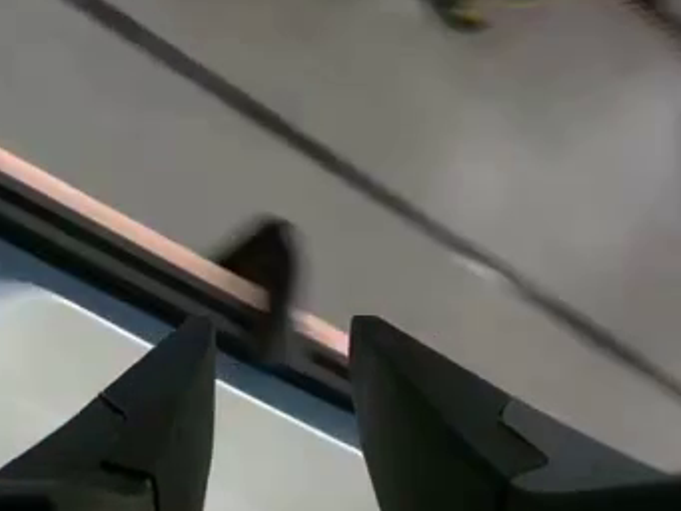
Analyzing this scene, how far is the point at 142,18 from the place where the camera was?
1556mm

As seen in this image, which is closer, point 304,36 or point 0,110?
point 0,110

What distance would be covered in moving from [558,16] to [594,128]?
2.132ft

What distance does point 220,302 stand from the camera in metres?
0.30

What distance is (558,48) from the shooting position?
2.95 meters

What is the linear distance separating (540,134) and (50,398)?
99.03 inches

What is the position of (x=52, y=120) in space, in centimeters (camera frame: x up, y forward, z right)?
(28.0, 127.2, -59.7)

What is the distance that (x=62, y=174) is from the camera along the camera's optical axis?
1.23 metres

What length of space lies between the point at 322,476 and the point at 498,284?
1761 mm

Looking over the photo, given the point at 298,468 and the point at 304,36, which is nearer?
the point at 298,468

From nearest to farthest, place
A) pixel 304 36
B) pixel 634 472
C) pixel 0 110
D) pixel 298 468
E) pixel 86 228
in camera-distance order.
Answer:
pixel 634 472, pixel 298 468, pixel 86 228, pixel 0 110, pixel 304 36

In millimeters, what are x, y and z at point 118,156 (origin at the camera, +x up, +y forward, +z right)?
(211, 1334, -475)

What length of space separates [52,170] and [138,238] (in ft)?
3.46

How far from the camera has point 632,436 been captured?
2010 millimetres

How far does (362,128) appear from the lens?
74.53 inches

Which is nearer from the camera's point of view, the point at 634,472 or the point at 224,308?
the point at 634,472

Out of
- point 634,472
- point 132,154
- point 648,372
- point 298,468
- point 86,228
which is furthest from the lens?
point 648,372

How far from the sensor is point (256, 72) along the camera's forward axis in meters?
1.72

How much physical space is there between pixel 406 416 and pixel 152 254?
0.759ft

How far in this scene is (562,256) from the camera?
2227 millimetres

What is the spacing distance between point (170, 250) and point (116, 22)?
4.566ft

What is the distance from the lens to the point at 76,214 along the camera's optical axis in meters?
0.28

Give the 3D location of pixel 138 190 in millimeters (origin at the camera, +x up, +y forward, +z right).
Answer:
(137, 1329, -428)
